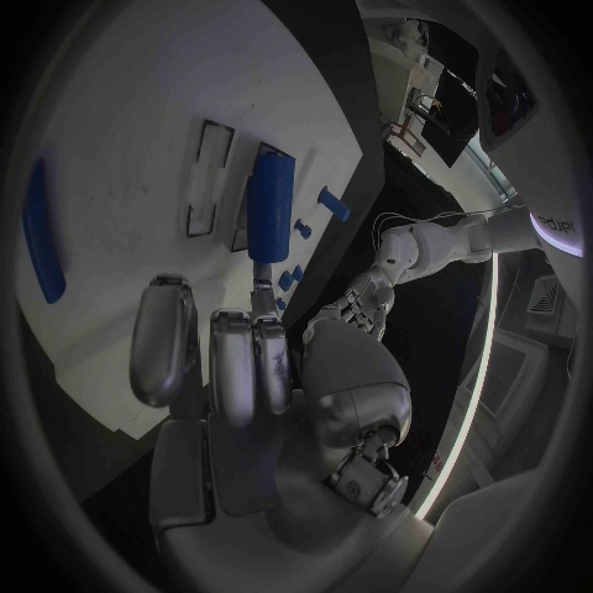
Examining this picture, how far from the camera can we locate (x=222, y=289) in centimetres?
15.2

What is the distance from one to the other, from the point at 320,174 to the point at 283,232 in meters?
0.11

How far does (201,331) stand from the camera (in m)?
0.16

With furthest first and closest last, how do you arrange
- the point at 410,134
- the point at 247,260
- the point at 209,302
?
the point at 410,134
the point at 247,260
the point at 209,302

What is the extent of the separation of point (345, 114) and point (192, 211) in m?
0.18

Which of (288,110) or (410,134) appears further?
(410,134)

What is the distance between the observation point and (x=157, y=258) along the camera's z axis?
0.290 ft

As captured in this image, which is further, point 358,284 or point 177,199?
point 358,284

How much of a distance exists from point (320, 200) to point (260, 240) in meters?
0.13

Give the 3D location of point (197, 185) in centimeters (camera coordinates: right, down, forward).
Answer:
(-5.3, -4.9, 7.6)

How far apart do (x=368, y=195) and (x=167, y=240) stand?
52.9 centimetres

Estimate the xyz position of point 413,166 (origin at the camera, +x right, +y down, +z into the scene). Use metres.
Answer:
(1.092, -0.941, 1.092)

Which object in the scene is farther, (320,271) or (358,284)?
(320,271)

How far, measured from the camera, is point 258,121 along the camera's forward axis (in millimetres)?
87

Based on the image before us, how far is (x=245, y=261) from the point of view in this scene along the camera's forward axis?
17.2 cm

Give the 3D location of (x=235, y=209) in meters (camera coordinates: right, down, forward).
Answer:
(-0.039, -0.048, 0.104)

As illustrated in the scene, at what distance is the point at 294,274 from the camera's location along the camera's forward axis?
0.940 feet

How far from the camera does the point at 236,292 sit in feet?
0.64

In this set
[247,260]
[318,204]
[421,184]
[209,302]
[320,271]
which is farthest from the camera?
[421,184]

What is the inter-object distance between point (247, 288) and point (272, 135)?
0.15m

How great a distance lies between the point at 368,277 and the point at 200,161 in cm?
35.1

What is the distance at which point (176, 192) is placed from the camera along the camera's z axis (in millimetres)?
76

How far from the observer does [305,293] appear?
1.679 feet
